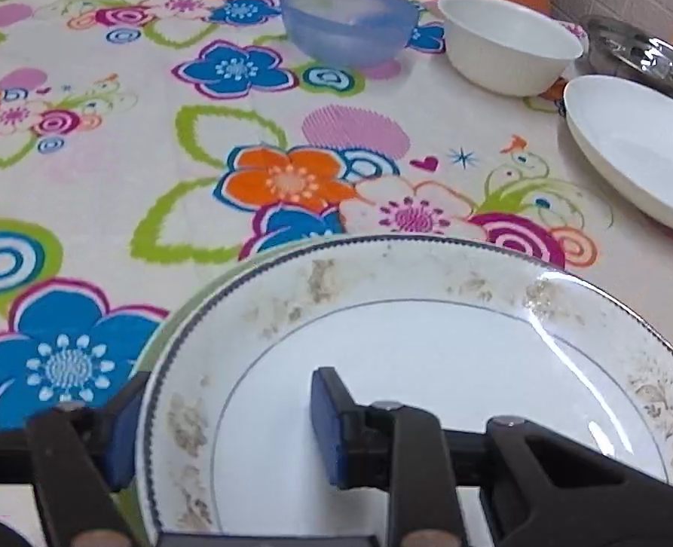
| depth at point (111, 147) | 11.0 in |
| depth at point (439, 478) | 3.2 in |
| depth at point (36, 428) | 3.4 in |
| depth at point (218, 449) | 5.7 in |
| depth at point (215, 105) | 12.7 in |
